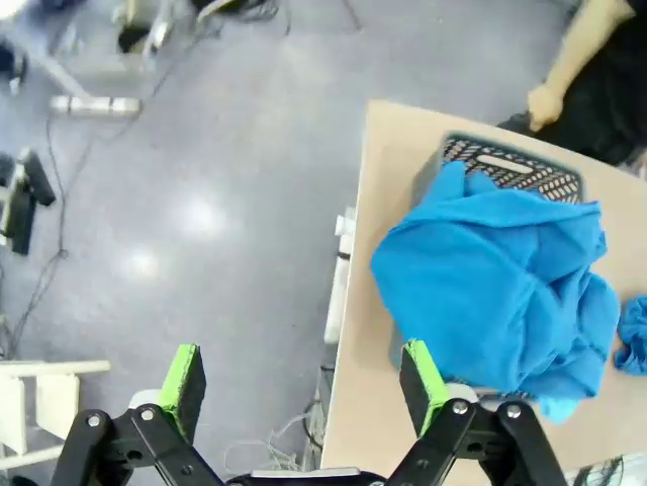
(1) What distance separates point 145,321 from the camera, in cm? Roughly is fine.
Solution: 127 cm
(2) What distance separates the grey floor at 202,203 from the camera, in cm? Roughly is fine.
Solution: 133 cm
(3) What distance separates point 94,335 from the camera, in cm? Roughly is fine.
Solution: 125 cm
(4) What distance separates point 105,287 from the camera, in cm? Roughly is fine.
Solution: 127 cm
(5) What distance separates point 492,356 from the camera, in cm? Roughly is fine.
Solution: 30 cm
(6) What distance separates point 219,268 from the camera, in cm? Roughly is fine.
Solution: 132 cm
